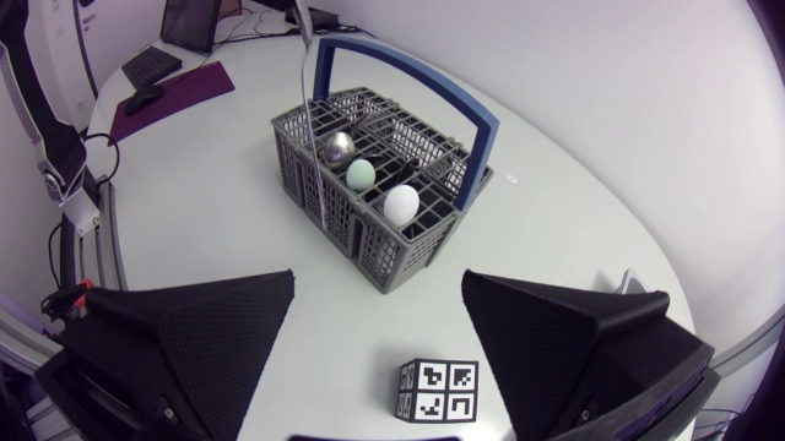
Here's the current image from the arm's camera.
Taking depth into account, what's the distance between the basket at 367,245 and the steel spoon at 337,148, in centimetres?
9.8 centimetres
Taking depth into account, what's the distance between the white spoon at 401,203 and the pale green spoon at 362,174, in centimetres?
4.2 centimetres
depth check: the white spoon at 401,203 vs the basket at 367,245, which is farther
the basket
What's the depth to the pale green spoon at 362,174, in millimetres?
226 millimetres
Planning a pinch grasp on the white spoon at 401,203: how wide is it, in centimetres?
3.2 centimetres
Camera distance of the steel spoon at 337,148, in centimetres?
24.4 centimetres
